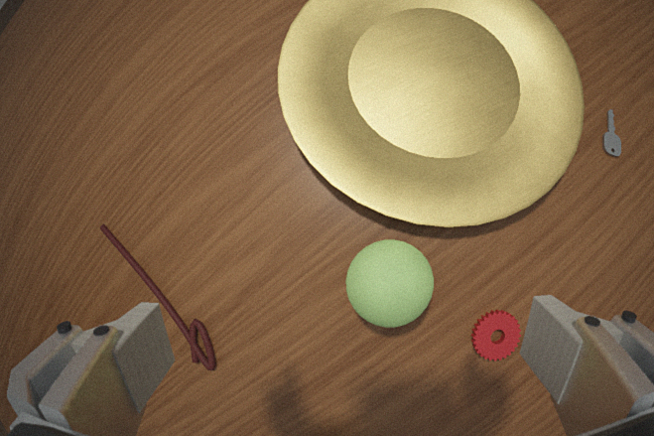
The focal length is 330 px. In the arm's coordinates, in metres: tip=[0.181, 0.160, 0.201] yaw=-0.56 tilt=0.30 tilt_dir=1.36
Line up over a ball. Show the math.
Ball: pixel (389, 283)
Going straight down, the gripper lands at: (365, 285)
Error right in the image ≈ 0.015 m
Error up in the image ≈ 0.001 m
Image right, in the arm's axes = (cos(yaw), sin(yaw)) = (cos(-0.56), sin(-0.56)) = (0.847, -0.531)
Image up, in the arm's axes = (-sin(yaw), cos(yaw)) = (0.531, 0.847)
Move = error right * image right + error up * image up = 0.015 * (0.847, -0.531) + 0.001 * (0.531, 0.847) = (0.013, -0.007) m
New position = tip + move = (0.181, 0.160) + (0.013, -0.007) = (0.194, 0.153) m
Length of the move = sqrt(0.013^2 + (-0.007)^2) = 0.015 m
Lined up already (within 0.02 m)? 0.015 < 0.02, so yes
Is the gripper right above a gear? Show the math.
Gear: pixel (488, 328)
Going straight down, the gripper lands at: (365, 285)
Error right in the image ≈ 0.091 m
Error up in the image ≈ -0.041 m
Image right, in the arm's axes = (cos(yaw), sin(yaw)) = (cos(-0.56), sin(-0.56)) = (0.847, -0.531)
Image up, in the arm's axes = (-sin(yaw), cos(yaw)) = (0.531, 0.847)
Move = error right * image right + error up * image up = 0.091 * (0.847, -0.531) + (-0.041) * (0.531, 0.847) = (0.055, -0.083) m
New position = tip + move = (0.181, 0.160) + (0.055, -0.083) = (0.236, 0.077) m
Length of the move = sqrt(0.055^2 + (-0.083)^2) = 0.100 m
Lined up (within 0.02 m)? 0.100 >= 0.02, so no
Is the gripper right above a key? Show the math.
Key: pixel (611, 138)
Going straight down, the gripper lands at: (365, 285)
Error right in the image ≈ 0.216 m
Error up in the image ≈ 0.113 m
Image right, in the arm's axes = (cos(yaw), sin(yaw)) = (cos(-0.56), sin(-0.56)) = (0.847, -0.531)
Image up, in the arm's axes = (-sin(yaw), cos(yaw)) = (0.531, 0.847)
Move = error right * image right + error up * image up = 0.216 * (0.847, -0.531) + 0.113 * (0.531, 0.847) = (0.243, -0.019) m
New position = tip + move = (0.181, 0.160) + (0.243, -0.019) = (0.424, 0.141) m
Length of the move = sqrt(0.243^2 + (-0.019)^2) = 0.244 m
Lined up (within 0.02 m)? 0.244 >= 0.02, so no
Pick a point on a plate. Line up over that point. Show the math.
Plate: pixel (432, 99)
Going straight down, the gripper lands at: (365, 285)
Error right in the image ≈ 0.052 m
Error up in the image ≈ 0.132 m
Image right, in the arm's axes = (cos(yaw), sin(yaw)) = (cos(-0.56), sin(-0.56)) = (0.847, -0.531)
Image up, in the arm's axes = (-sin(yaw), cos(yaw)) = (0.531, 0.847)
Move = error right * image right + error up * image up = 0.052 * (0.847, -0.531) + 0.132 * (0.531, 0.847) = (0.114, 0.084) m
New position = tip + move = (0.181, 0.160) + (0.114, 0.084) = (0.295, 0.244) m
Length of the move = sqrt(0.114^2 + 0.084^2) = 0.142 m
Lined up already (within 0.02 m)? 0.142 >= 0.02, so no
